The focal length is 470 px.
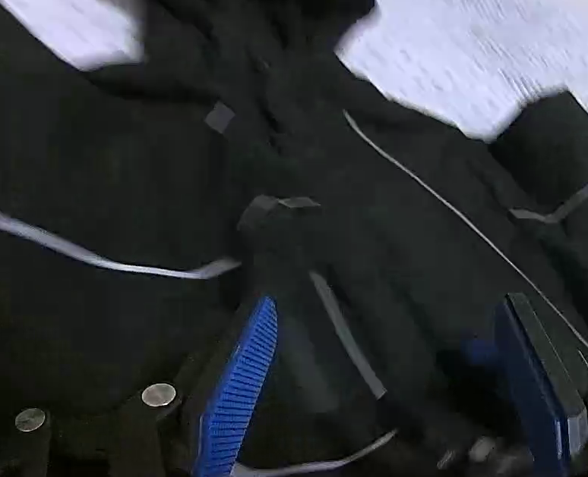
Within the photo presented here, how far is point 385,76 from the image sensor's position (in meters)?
0.50

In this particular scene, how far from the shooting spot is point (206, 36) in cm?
35.0

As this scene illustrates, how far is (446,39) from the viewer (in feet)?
2.17

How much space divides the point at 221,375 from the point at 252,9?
42.4 centimetres

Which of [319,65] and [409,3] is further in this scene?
[409,3]

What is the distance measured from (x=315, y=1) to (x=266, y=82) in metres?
0.15

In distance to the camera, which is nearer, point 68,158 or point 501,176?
point 68,158

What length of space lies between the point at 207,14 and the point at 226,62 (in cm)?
5.6

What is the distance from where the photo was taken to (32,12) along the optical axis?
0.31 m

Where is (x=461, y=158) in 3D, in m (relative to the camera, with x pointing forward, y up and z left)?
(0.424, 0.076, -0.160)

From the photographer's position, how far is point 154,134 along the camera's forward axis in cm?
26.7

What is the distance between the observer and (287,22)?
435 millimetres

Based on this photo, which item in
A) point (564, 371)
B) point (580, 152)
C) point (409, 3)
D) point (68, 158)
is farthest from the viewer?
point (409, 3)

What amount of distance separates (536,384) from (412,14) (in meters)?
0.71

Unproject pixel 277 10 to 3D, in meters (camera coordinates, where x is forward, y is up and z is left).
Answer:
(0.441, 0.231, 0.024)

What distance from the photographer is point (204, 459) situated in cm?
7.4

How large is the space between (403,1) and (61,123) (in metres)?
0.62

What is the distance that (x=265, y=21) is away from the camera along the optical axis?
1.397 feet

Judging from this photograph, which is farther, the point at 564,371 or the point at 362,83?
the point at 362,83

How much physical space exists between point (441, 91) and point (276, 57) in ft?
0.84

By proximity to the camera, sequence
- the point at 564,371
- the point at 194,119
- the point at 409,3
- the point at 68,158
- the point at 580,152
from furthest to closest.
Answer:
the point at 409,3
the point at 580,152
the point at 194,119
the point at 68,158
the point at 564,371

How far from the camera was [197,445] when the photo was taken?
74 mm

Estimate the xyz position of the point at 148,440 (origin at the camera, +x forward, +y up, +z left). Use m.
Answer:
(0.072, -0.035, 0.026)
